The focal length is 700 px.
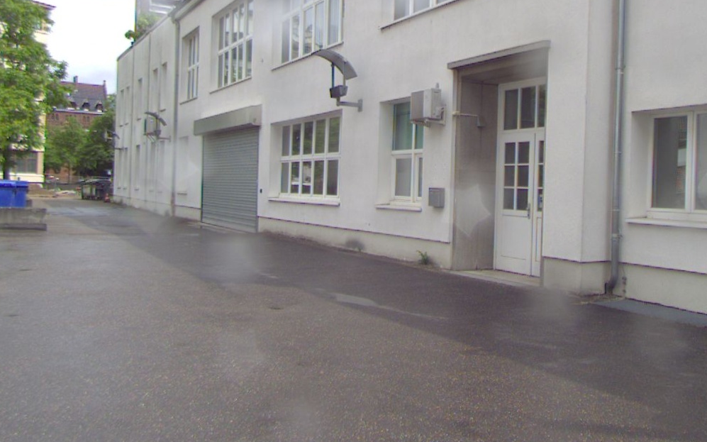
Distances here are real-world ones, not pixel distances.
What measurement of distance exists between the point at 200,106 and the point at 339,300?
1324 centimetres

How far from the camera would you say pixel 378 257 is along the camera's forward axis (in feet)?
44.8

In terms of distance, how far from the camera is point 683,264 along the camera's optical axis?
343 inches

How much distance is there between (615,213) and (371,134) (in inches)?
248

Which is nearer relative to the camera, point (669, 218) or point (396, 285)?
point (669, 218)

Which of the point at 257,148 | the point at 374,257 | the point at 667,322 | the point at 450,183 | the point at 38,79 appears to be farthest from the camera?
the point at 38,79

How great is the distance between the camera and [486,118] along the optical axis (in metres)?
12.4

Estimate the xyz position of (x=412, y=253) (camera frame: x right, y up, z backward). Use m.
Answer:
(1.13, -0.59, -13.31)

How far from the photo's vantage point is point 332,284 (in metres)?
10.2

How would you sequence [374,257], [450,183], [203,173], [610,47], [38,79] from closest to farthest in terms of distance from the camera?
[610,47]
[450,183]
[374,257]
[203,173]
[38,79]

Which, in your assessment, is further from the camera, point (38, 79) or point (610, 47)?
point (38, 79)

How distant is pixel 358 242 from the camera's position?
1535cm

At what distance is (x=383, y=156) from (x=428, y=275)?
175 inches

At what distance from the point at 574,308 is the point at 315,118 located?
1067 cm

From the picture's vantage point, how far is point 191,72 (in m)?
29.0

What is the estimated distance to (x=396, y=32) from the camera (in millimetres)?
13740

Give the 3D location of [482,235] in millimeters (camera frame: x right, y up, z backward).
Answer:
(2337, -255, -12546)

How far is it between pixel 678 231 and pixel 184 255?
8.44 m

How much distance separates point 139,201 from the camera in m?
36.1

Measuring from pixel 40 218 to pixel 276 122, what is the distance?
22.2 ft

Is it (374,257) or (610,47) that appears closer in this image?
(610,47)

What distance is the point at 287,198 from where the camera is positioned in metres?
18.9

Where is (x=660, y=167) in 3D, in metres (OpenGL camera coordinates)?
(6.24, 1.04, -13.91)
